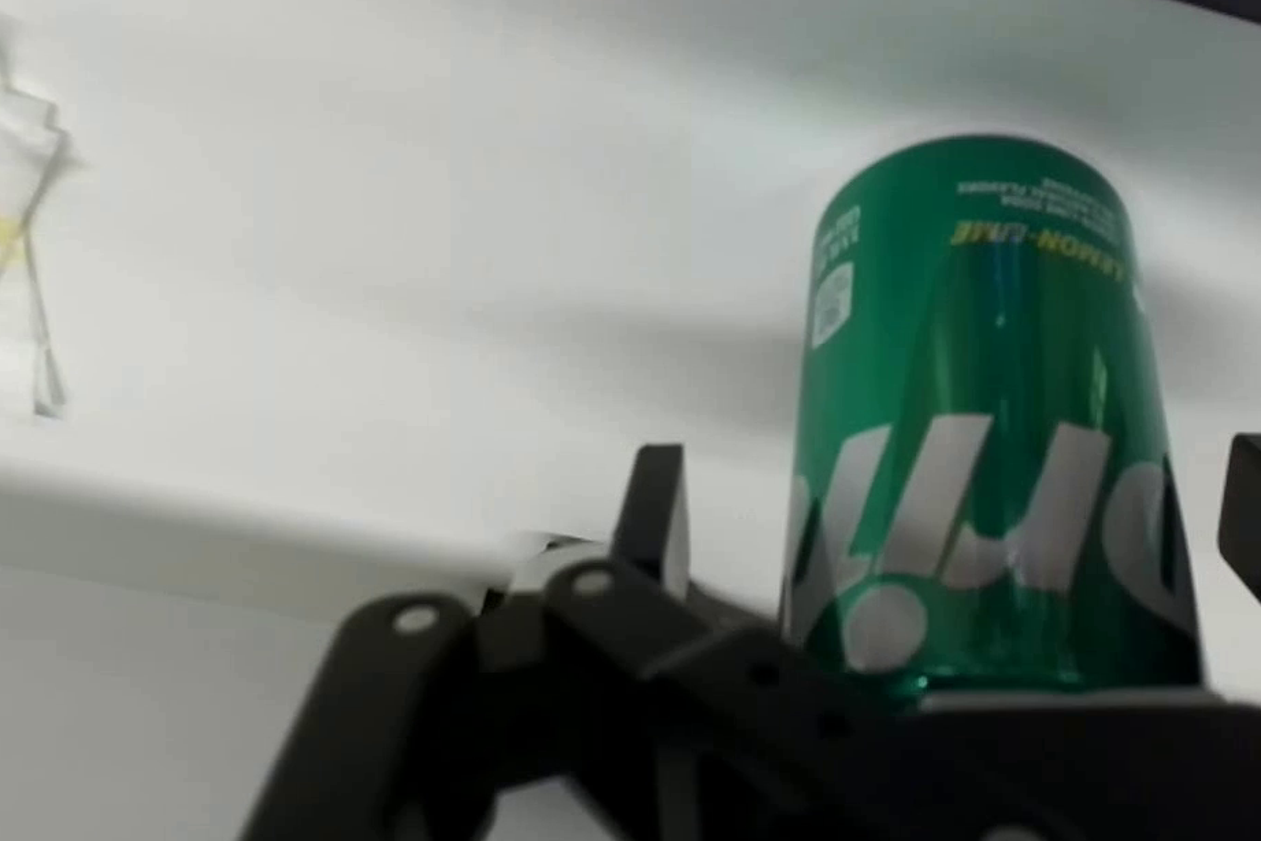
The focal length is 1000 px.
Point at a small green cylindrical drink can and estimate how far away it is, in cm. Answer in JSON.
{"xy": [985, 529], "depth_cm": 12.8}
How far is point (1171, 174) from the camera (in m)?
0.170
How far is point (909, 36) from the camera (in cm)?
15.4
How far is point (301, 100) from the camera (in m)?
0.176
